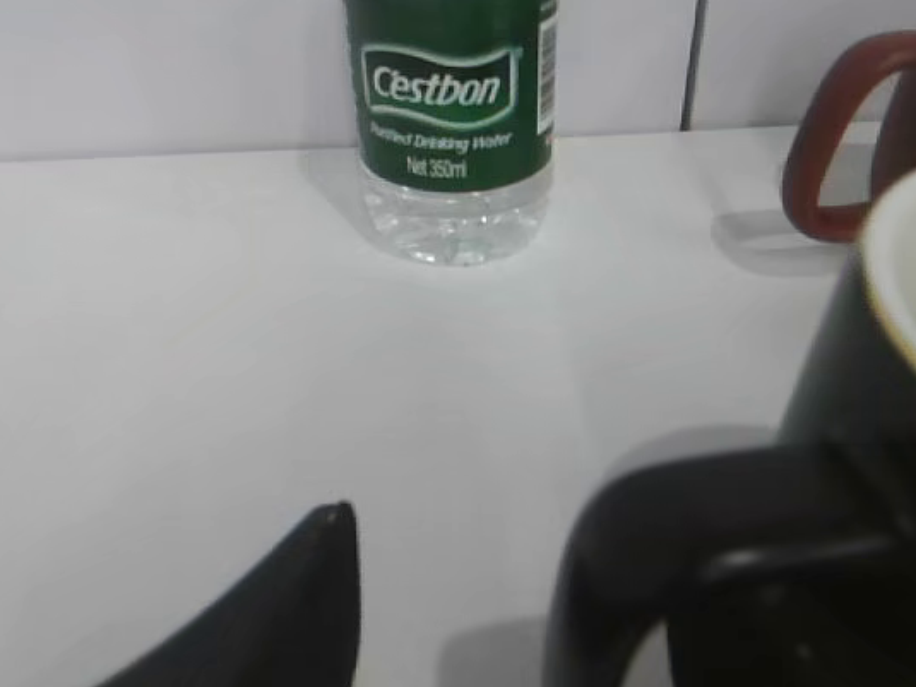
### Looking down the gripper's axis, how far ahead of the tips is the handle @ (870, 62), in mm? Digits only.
121

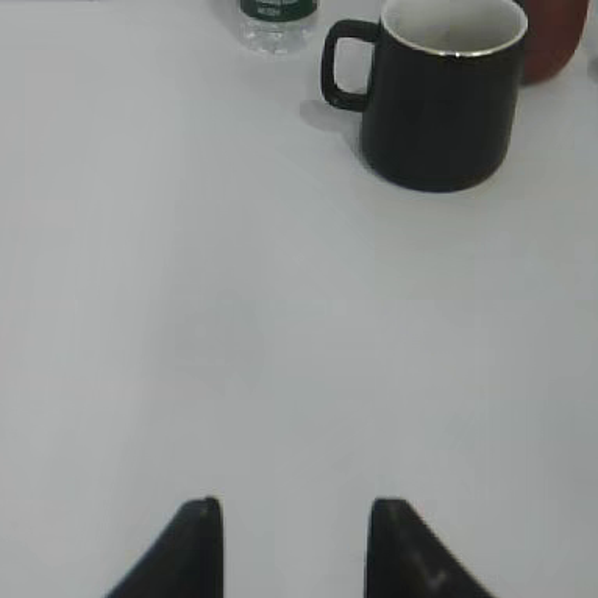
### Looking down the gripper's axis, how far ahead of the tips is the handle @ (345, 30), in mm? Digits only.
390

